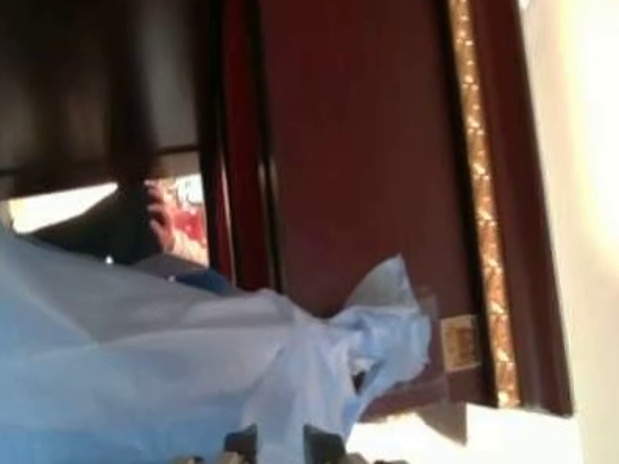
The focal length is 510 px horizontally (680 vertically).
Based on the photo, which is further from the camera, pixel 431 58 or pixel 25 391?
pixel 431 58

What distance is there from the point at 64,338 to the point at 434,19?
0.28 meters

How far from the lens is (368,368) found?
29.8cm

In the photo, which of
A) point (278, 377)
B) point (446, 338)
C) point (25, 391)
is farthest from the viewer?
point (446, 338)

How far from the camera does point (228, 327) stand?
251mm

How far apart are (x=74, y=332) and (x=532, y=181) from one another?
0.906ft

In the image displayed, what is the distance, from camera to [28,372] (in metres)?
0.20

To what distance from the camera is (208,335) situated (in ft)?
0.81

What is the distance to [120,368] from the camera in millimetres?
225

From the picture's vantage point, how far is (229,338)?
9.85 inches

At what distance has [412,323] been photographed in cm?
29.8

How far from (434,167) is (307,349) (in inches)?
5.41

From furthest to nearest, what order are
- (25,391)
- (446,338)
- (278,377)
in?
(446,338) → (278,377) → (25,391)

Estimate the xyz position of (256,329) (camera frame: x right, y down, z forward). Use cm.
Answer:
(-2.8, 3.7, 25.6)

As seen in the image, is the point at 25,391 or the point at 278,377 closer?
the point at 25,391

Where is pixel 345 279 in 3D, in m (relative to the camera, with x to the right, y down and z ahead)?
(0.021, 0.023, 0.322)

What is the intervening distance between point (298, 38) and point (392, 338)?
0.16 metres

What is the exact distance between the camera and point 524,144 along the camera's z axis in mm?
337

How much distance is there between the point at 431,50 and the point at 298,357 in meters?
0.19

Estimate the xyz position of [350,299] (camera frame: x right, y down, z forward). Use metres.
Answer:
(0.024, 0.032, 0.319)

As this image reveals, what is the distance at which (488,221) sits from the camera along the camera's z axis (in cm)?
33.2

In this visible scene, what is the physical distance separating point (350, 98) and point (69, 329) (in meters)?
0.21
